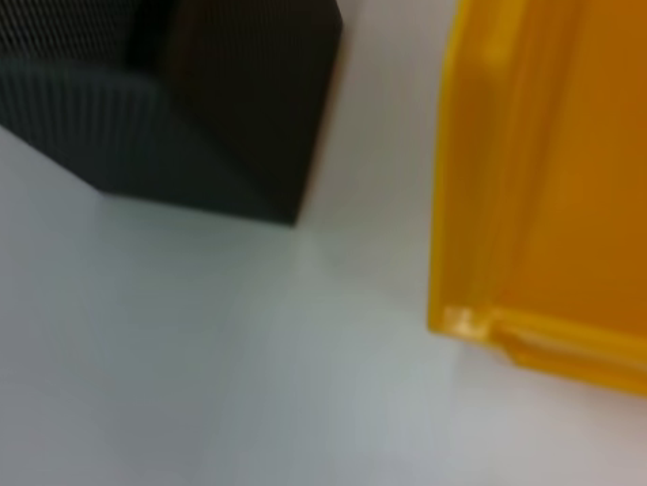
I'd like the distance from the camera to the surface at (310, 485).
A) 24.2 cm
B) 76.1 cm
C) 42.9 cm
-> A
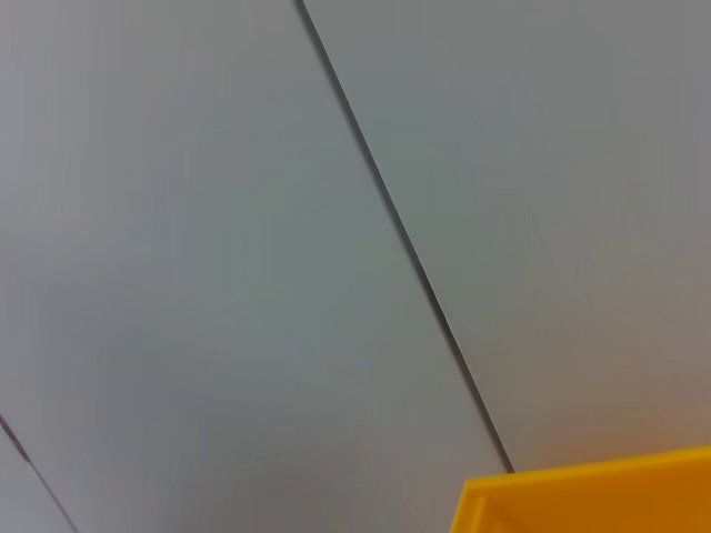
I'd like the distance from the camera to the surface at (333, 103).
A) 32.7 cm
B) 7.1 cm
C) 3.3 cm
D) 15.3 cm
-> A
